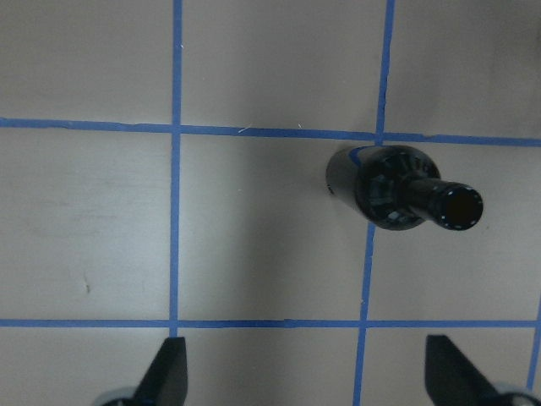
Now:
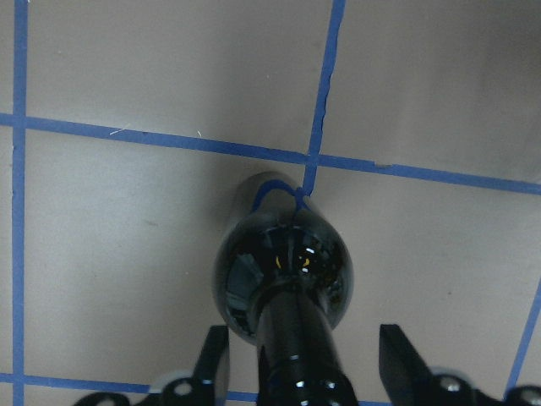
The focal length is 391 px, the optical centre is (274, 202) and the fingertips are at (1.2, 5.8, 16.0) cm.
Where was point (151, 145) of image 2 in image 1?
[267, 137]
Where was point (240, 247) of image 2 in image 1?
[369, 174]
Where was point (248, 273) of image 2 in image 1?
[380, 183]
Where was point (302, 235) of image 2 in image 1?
[407, 157]
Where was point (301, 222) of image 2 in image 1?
[404, 150]
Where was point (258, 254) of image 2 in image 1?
[385, 172]
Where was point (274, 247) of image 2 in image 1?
[393, 166]
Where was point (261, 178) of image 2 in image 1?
[346, 150]
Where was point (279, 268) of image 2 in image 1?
[400, 173]
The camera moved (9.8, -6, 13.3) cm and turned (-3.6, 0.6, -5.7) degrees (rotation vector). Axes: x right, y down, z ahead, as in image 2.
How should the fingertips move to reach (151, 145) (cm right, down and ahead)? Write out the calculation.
Same point in image 1: (267, 137)
Lens distortion: small
With the camera's turn undone = (267, 137) rotated by (3.6, -0.6, 5.7) degrees = (271, 111)
Parallax in x = 271 - 151 = 120 px
Pixels from centre = 271 - 274 = -3 px
Depth = (focal length × move right - pixels from centre × move ahead) / parallax = (391 × 9.8 - (-3) × 13.3) / 120 = (3831.8 - (-39.9)) / 120 = 3871.7 / 120 = 32.3 cm
Right of the camera = (x - centre x) × depth / focal length = (151 - 274) × 32.3 / 391 = -10.2 cm
Down from the camera = (y - centre y) × depth / focal length = (145 - 202) × 32.3 / 391 = -4.7 cm
Offset = (right, down, depth) - fingertips = (-10.2, -4.7, 32.3) - (1.2, 5.8, 16.0) = (-11.4, -10.5, 16.3) cm
Would the fingertips close on that exact spot? no
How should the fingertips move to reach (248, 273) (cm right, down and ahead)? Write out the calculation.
Same point in image 1: (380, 183)
Lens distortion: small
With the camera's turn undone = (380, 183) rotated by (3.6, -0.6, 5.7) degrees = (379, 169)
Parallax in x = 379 - 248 = 131 px
Pixels from centre = 379 - 274 = 105 px
Depth = (focal length × move right - pixels from centre × move ahead) / parallax = (391 × 9.8 - 105 × 13.3) / 131 = (3831.8 - 1396.5) / 131 = 2435.3 / 131 = 18.6 cm
Right of the camera = (x - centre x) × depth / focal length = (248 - 274) × 18.6 / 391 = -1.2 cm
Down from the camera = (y - centre y) × depth / focal length = (273 - 202) × 18.6 / 391 = 3.4 cm
Offset = (right, down, depth) - fingertips = (-1.2, 3.4, 18.6) - (1.2, 5.8, 16.0) = (-2.4, -2.4, 2.6) cm
Would the fingertips close on that exact spot? no
